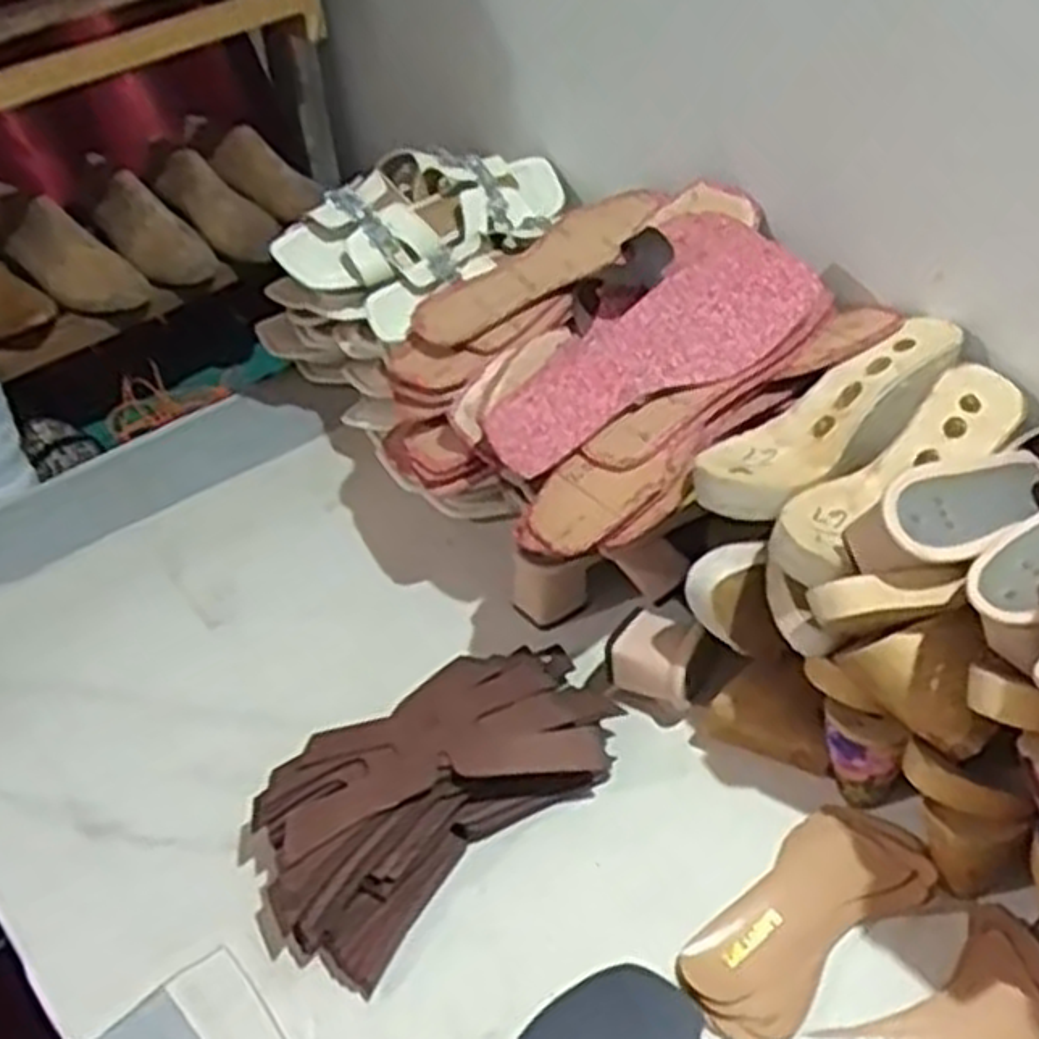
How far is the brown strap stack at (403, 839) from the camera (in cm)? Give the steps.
Edges: (274, 926), (570, 657)
Physical span ~ 26.8 cm
Span in the image = sqrt((570 - 274)**2 + (926 - 657)**2) = 400 px
Focal length ~ 1110 px
Depth = focal length * physical span / span in the image = 1110 * 26.8 / 400 = 74.4 cm
